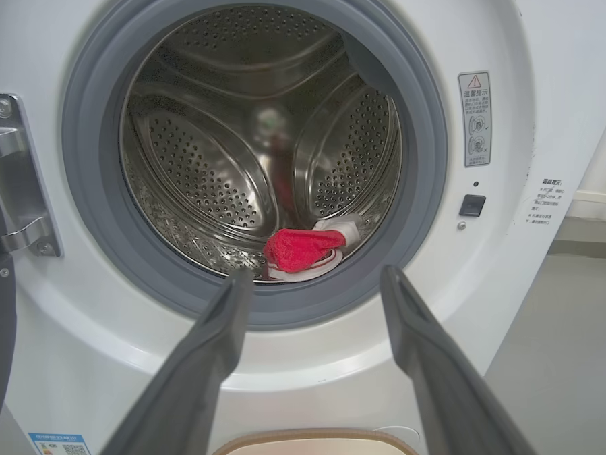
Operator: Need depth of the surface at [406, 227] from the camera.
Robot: ~32.2 cm.
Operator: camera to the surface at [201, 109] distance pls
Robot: ~53.8 cm.
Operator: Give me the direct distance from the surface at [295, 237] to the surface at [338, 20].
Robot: ~24.0 cm.
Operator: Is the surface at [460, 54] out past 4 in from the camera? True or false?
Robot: True.
